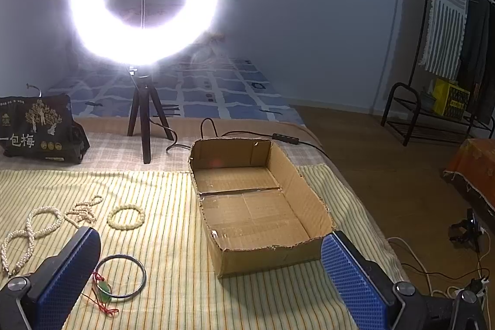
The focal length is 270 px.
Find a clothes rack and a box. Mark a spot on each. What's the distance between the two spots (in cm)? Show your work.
Clothes rack: pixel (432, 132), depth ~ 175.1 cm
Box: pixel (263, 218), depth ~ 41.9 cm
Gap in the image plane ~ 191.2 cm
Depth gap = 175.1 - 41.9 = 133.2 cm
Straight-line distance = sqrt(gap in the image plane**2 + depth gap**2) = sqrt(191.2**2 + 133.2**2) = 233.0 cm
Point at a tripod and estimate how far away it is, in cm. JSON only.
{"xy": [145, 88], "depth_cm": 53.1}
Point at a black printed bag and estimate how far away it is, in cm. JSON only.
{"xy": [36, 128], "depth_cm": 48.2}
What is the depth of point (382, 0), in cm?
149.7
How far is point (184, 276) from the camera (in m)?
0.32
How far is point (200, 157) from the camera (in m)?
0.52
